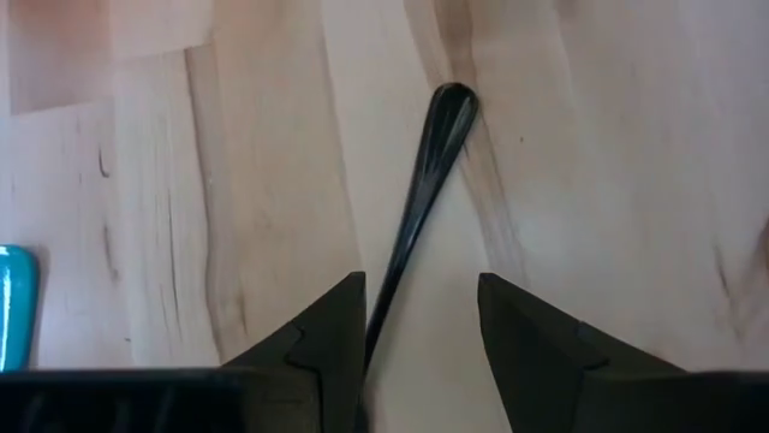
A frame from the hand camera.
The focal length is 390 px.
Distance, please: fingertips to the dark fork located at <431, 170>. Report lengths in inches.
=> 1.8
